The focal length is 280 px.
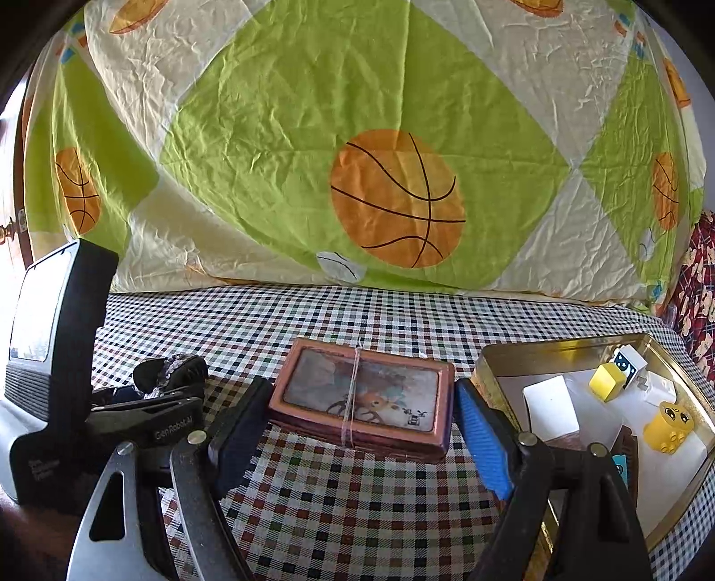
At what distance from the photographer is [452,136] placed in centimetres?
24.3

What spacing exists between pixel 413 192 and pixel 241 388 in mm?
259

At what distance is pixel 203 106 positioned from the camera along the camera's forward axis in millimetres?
212

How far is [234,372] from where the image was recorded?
0.751 ft

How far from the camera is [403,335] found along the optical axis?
29.2 cm

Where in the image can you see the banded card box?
(362, 395)

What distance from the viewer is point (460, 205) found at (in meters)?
0.283

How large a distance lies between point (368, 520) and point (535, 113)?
16.73 inches

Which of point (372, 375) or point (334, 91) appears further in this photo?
point (334, 91)

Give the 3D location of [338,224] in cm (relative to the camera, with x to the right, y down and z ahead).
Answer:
(-2.5, -9.3, 29.7)

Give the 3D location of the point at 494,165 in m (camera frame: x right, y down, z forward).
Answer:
(0.154, -0.163, 0.257)

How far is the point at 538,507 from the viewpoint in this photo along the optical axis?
0.138 ft

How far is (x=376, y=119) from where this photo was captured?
23.6 centimetres

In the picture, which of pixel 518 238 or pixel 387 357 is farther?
pixel 518 238

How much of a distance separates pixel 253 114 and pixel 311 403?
0.293 metres

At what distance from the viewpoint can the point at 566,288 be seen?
13.31 inches

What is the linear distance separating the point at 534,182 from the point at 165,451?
396 millimetres

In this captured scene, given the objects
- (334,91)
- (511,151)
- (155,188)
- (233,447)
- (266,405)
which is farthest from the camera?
(155,188)
